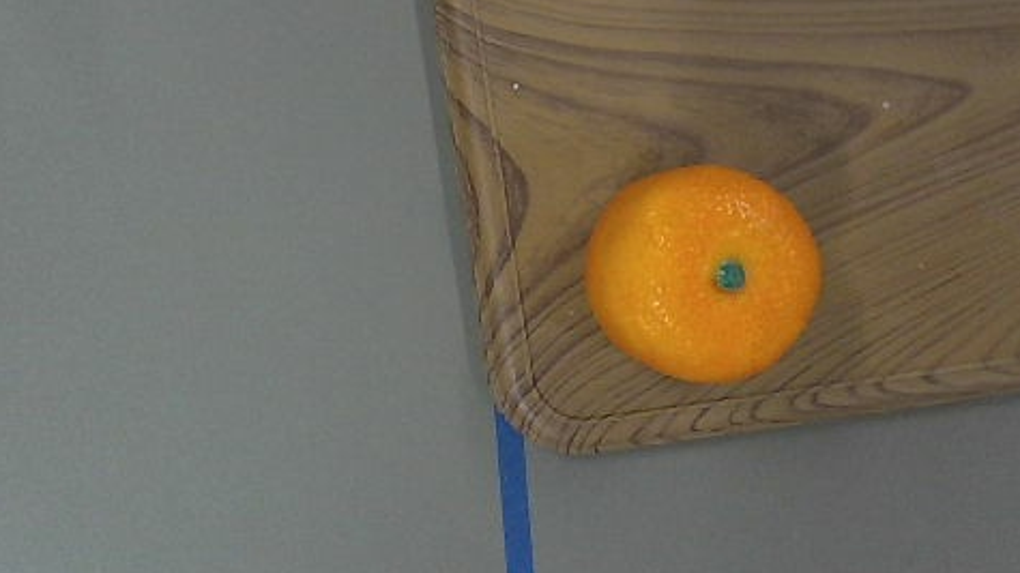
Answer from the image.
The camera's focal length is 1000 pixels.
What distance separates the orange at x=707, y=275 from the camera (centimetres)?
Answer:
30.8
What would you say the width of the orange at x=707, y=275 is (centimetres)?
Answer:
7.1
